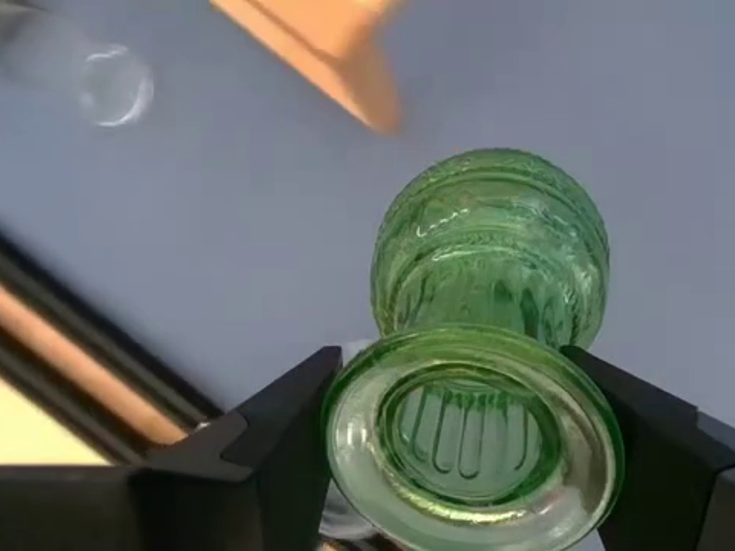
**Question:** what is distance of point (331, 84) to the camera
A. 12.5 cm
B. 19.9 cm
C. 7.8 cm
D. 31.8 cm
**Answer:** D. 31.8 cm

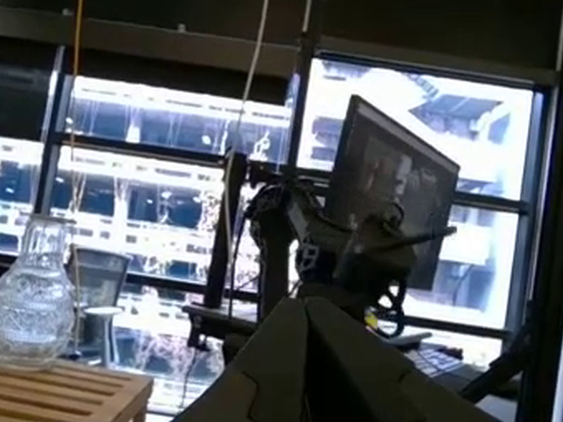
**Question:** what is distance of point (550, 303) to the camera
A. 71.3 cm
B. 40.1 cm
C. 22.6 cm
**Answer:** A. 71.3 cm

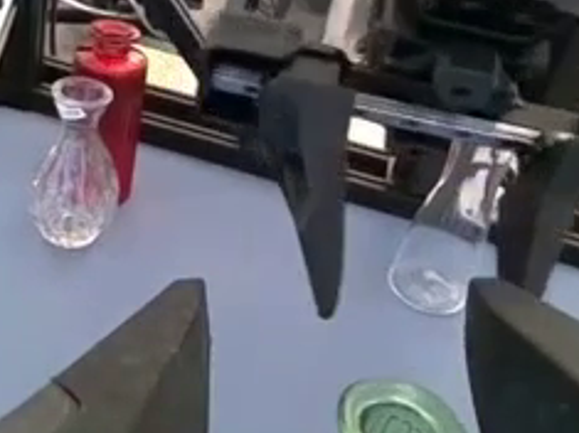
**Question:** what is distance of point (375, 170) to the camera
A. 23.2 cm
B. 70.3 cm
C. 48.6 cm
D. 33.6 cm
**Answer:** B. 70.3 cm

